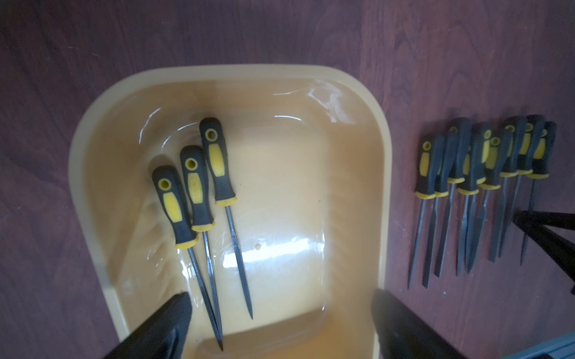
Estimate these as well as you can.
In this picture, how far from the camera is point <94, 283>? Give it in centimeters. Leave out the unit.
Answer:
16.1
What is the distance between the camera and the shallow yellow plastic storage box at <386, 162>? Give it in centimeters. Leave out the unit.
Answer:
11.8
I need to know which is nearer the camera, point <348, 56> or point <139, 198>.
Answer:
point <139, 198>
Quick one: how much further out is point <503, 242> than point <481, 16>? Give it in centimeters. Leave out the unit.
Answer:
7.8
